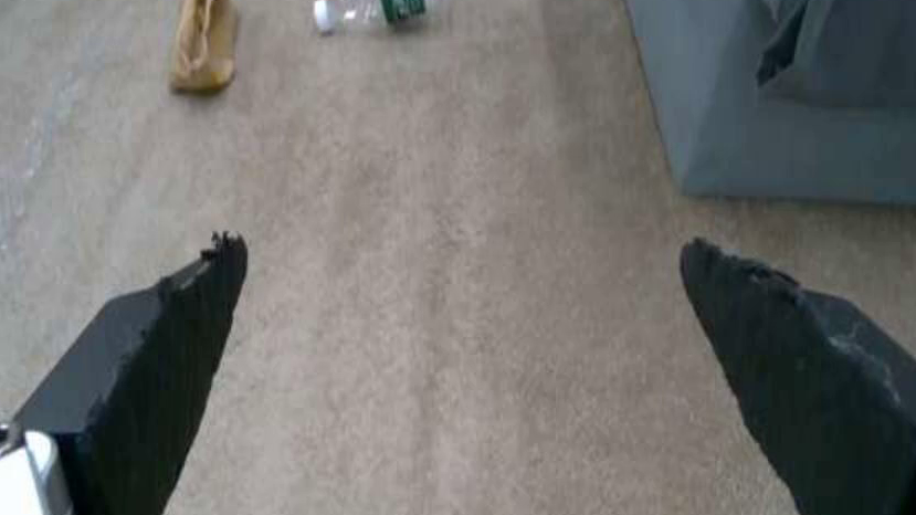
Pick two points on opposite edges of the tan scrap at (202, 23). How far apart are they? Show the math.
Physical size: about 7.3 cm
Opposite edges: (178, 21), (237, 27)
Size in the image = sqrt((237 - 178)^2 + (27 - 21)^2) = 59 px
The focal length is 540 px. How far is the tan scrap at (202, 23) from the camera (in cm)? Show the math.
Distance from the camera = focal length * physical size / size in the image = 540 * 7.3 / 59 = 66.8 cm
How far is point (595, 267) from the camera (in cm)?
50.7
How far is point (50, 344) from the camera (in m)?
0.485
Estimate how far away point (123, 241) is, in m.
0.548
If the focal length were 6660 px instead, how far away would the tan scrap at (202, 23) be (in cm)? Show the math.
Distance from the camera = focal length * physical size / size in the image = 6660 * 7.3 / 59 = 824.0 cm
